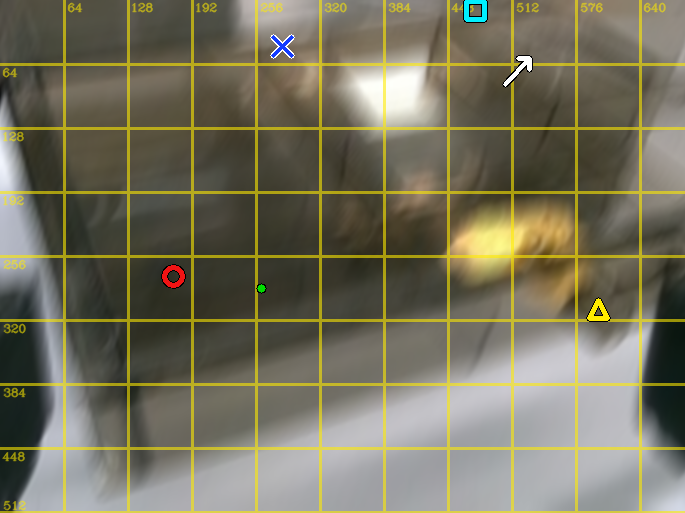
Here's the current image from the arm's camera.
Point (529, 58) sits 228 millimeters from the camera.
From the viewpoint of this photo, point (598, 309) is 140 millimeters away.
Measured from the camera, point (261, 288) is 227 millimeters away.
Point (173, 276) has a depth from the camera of 206 millimeters.
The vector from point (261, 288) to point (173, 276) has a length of 34 millimeters.
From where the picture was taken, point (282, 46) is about 180 millimeters away.
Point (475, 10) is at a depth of 203 millimeters.
